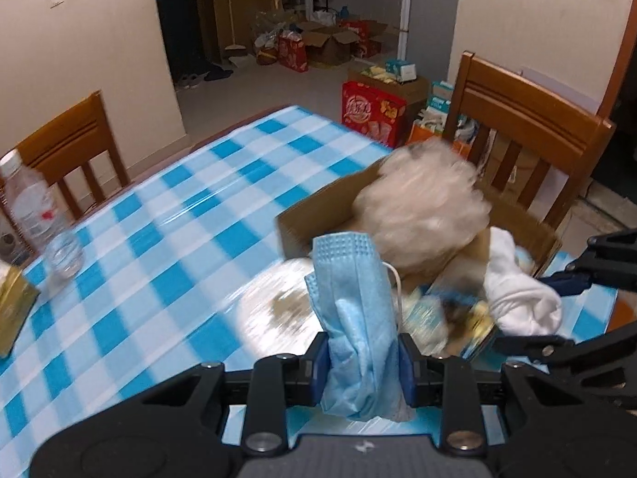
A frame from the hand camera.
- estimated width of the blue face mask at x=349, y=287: 3.0cm
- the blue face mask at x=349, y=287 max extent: 8.3cm
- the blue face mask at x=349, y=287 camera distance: 14.6cm
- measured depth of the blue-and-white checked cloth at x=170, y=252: 44.1cm
